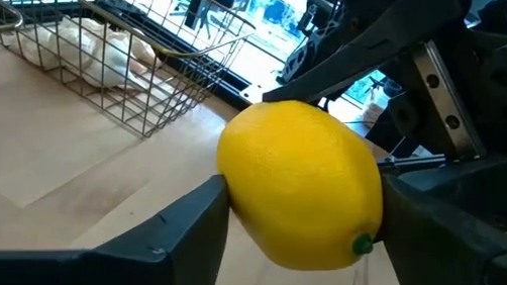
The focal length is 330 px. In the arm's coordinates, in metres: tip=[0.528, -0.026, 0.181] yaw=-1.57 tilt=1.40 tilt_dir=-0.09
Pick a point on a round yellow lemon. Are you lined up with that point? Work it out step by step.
Round yellow lemon: at (302, 184)
Where the gripper would land if lowered vertically: (298, 194)
Error right in the picture ~ -0.007 m
Error up in the picture ~ -0.012 m, ignoring height (the point only appears above the landing spot because of the viewpoint)
Picture right, in the arm's axes = (cos(yaw), sin(yaw)) = (cos(-1.57), sin(-1.57)) = (0.001, -1.000)
Picture up, in the arm's axes = (-sin(yaw), cos(yaw)) = (1.000, 0.001)
Move = error right * picture right + error up * picture up = -0.007 * (0.001, -1.000) + (-0.012) * (1.000, 0.001) = (-0.012, 0.007) m
Goal = tip + move = (0.528, -0.026) + (-0.012, 0.007) = (0.516, -0.019) m
Distance to move = sqrt((-0.012)**2 + 0.007**2) = 0.014 m
Lined up (within 0.02 m)? 0.014 < 0.02, so yes
